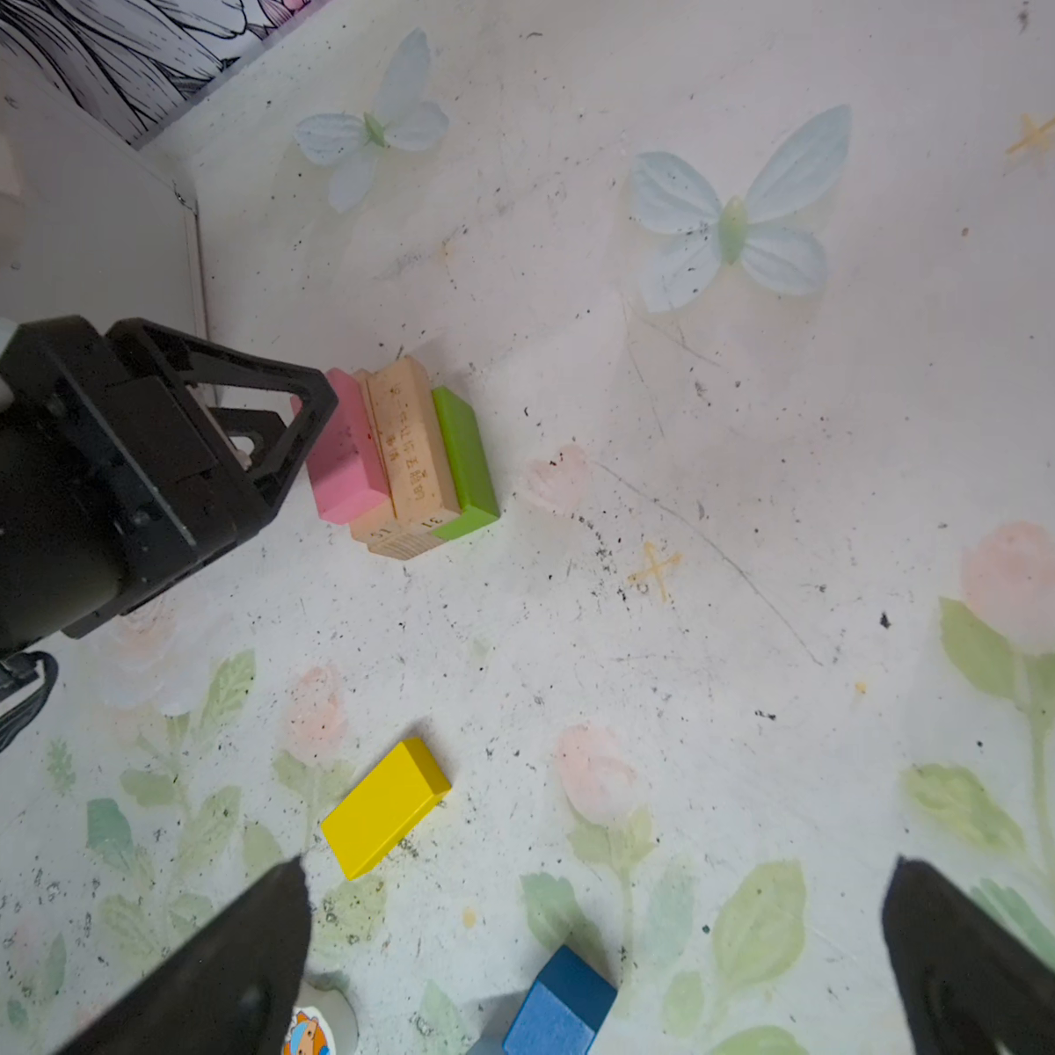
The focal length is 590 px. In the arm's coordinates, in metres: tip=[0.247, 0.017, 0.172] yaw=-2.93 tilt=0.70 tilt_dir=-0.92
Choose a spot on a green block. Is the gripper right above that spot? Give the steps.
Green block: pixel (466, 458)
Going straight down, the gripper lands at: (724, 748)
Error right in the image: about -0.115 m
Error up in the image: about 0.123 m
Image right, in the arm's axes = (cos(yaw), sin(yaw)) = (cos(-2.93), sin(-2.93)) = (-0.978, -0.210)
Image up, in the arm's axes = (-sin(yaw), cos(yaw)) = (0.210, -0.978)
Move = error right * image right + error up * image up = -0.115 * (-0.978, -0.210) + 0.123 * (0.210, -0.978) = (0.138, -0.096) m
Goal = tip + move = (0.247, 0.017) + (0.138, -0.096) = (0.385, -0.079) m
Length of the move = sqrt(0.138^2 + (-0.096)^2) = 0.168 m
Lined up (within 0.02 m)? 0.168 >= 0.02, so no
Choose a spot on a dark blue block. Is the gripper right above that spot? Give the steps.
Dark blue block: pixel (556, 1005)
Going straight down, the gripper lands at: (724, 748)
Error right in the image: about -0.063 m
Error up in the image: about -0.088 m
Image right, in the arm's axes = (cos(yaw), sin(yaw)) = (cos(-2.93), sin(-2.93)) = (-0.978, -0.210)
Image up, in the arm's axes = (-sin(yaw), cos(yaw)) = (0.210, -0.978)
Move = error right * image right + error up * image up = -0.063 * (-0.978, -0.210) + (-0.088) * (0.210, -0.978) = (0.043, 0.099) m
Goal = tip + move = (0.247, 0.017) + (0.043, 0.099) = (0.290, 0.116) m
Length of the move = sqrt(0.043^2 + 0.099^2) = 0.108 m
Lined up (within 0.02 m)? 0.108 >= 0.02, so no
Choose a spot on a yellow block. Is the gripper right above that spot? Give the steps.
Yellow block: pixel (387, 810)
Going straight down, the gripper lands at: (724, 748)
Error right in the image: about -0.155 m
Error up in the image: about -0.030 m
Image right, in the arm's axes = (cos(yaw), sin(yaw)) = (cos(-2.93), sin(-2.93)) = (-0.978, -0.210)
Image up, in the arm's axes = (-sin(yaw), cos(yaw)) = (0.210, -0.978)
Move = error right * image right + error up * image up = -0.155 * (-0.978, -0.210) + (-0.030) * (0.210, -0.978) = (0.145, 0.062) m
Goal = tip + move = (0.247, 0.017) + (0.145, 0.062) = (0.392, 0.079) m
Length of the move = sqrt(0.145^2 + 0.062^2) = 0.158 m
Lined up (within 0.02 m)? 0.158 >= 0.02, so no
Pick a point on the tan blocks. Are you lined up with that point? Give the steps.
Tan blocks: pixel (411, 447)
Going straight down, the gripper lands at: (724, 748)
Error right in the image: about -0.130 m
Error up in the image: about 0.123 m
Image right, in the arm's axes = (cos(yaw), sin(yaw)) = (cos(-2.93), sin(-2.93)) = (-0.978, -0.210)
Image up, in the arm's axes = (-sin(yaw), cos(yaw)) = (0.210, -0.978)
Move = error right * image right + error up * image up = -0.130 * (-0.978, -0.210) + 0.123 * (0.210, -0.978) = (0.153, -0.093) m
Goal = tip + move = (0.247, 0.017) + (0.153, -0.093) = (0.400, -0.076) m
Length of the move = sqrt(0.153^2 + (-0.093)^2) = 0.179 m
Lined up (within 0.02 m)? 0.179 >= 0.02, so no
